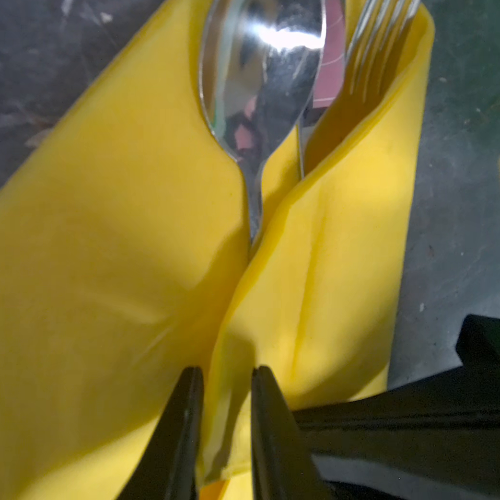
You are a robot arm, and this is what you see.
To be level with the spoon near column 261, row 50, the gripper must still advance 24 mm.
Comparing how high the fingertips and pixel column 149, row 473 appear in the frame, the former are higher.
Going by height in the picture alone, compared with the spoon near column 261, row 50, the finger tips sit lower.
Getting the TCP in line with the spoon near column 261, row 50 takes 10 mm to the right and 84 mm up.
